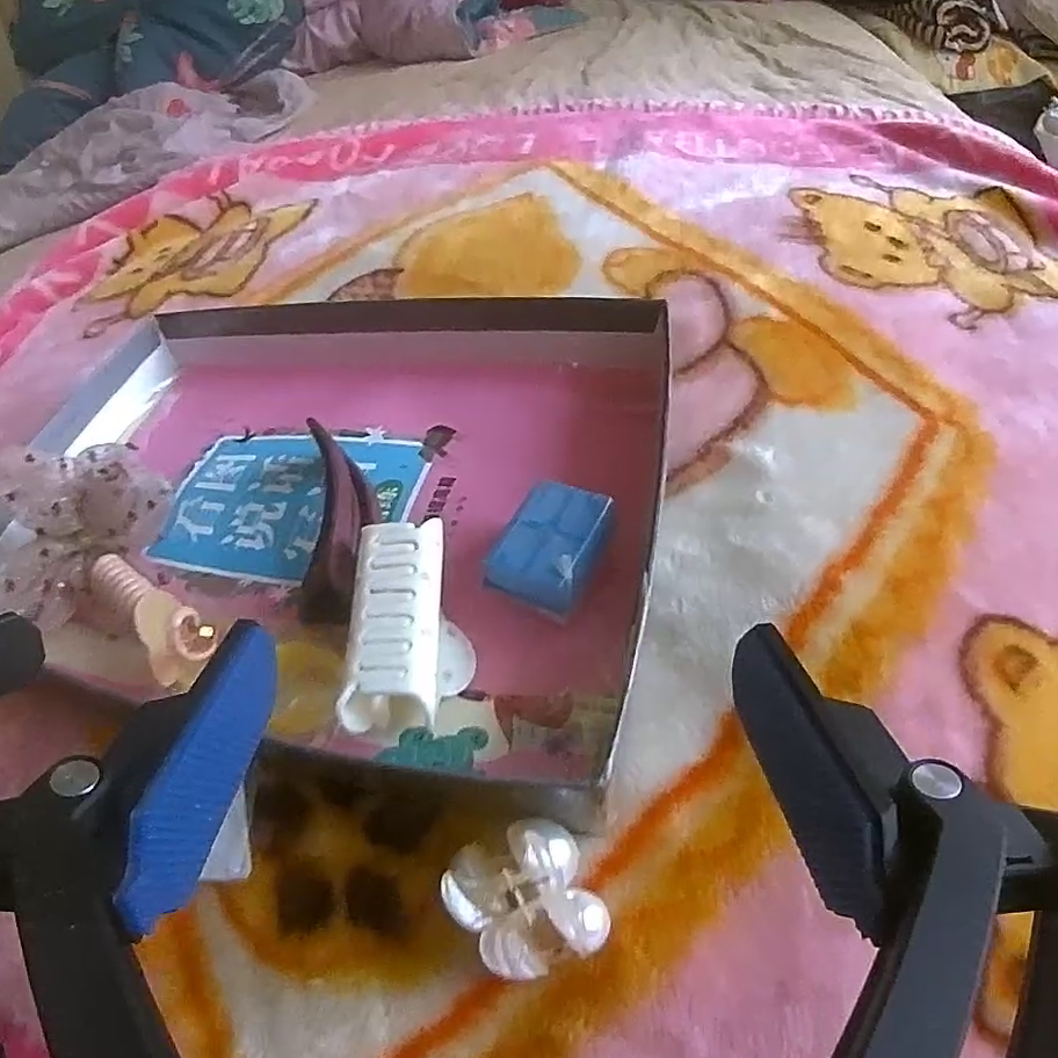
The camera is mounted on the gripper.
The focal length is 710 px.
1. To group a napkin with the blue card seen at (249, 507), which side of the photo, right or left, should it be placed on?
left
2. If a pan meant to centre the blue card seen at (249, 507) went the right way but far too far, which edge of the view would the blue card seen at (249, 507) drift toward, left or right?
right
